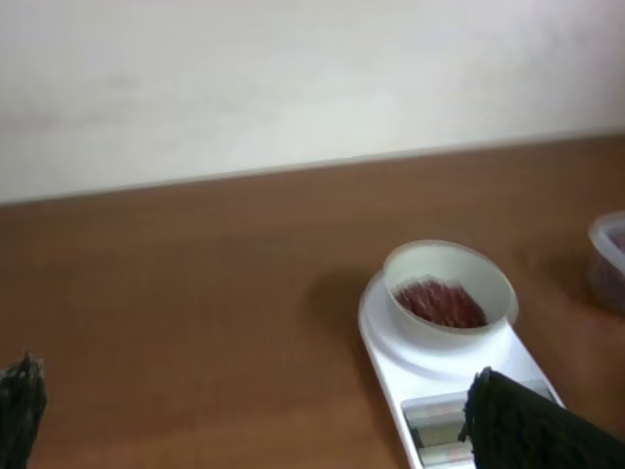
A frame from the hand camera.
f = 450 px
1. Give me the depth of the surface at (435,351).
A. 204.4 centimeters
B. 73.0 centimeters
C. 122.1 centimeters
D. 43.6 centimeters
D
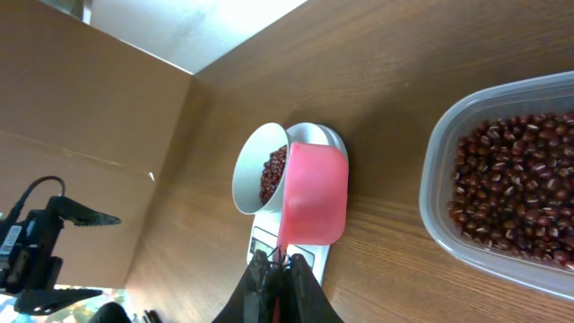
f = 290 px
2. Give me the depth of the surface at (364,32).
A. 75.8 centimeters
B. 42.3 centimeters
B
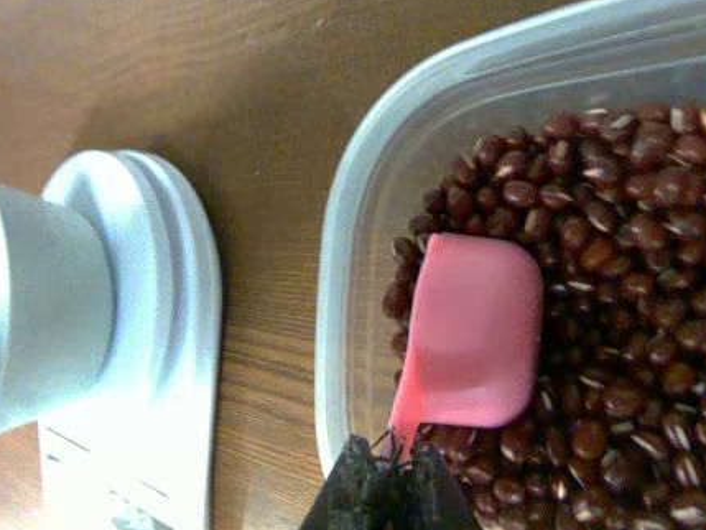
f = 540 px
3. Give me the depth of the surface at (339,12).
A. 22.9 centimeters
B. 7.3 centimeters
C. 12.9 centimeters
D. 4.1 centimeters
A
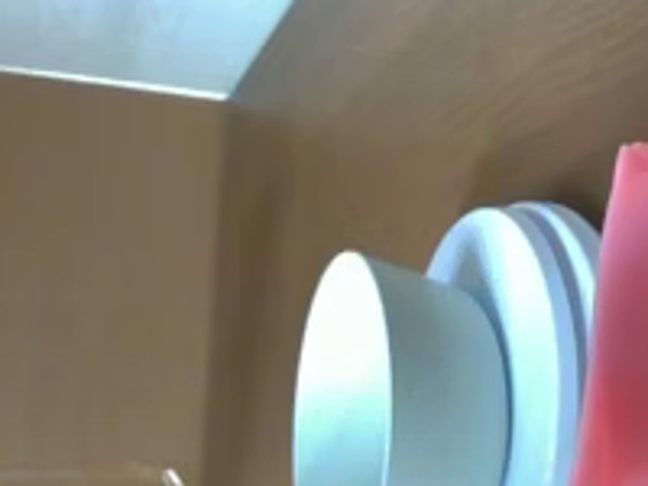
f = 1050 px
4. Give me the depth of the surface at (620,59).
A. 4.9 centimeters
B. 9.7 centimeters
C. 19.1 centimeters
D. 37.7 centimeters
D
